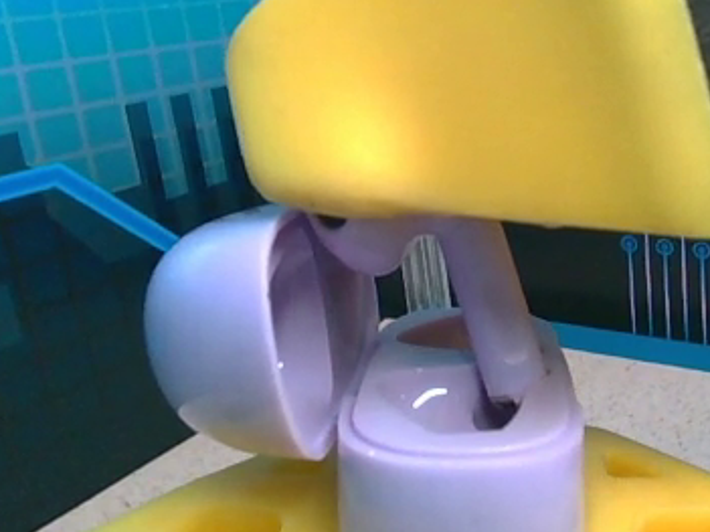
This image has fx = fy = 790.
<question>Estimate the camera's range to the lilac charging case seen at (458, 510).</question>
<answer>about 5.7 centimeters</answer>
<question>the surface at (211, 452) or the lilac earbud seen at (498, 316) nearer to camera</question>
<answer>the lilac earbud seen at (498, 316)</answer>
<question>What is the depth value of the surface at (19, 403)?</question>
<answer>about 62.1 centimeters</answer>
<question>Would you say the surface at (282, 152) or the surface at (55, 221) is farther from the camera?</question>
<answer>the surface at (55, 221)</answer>
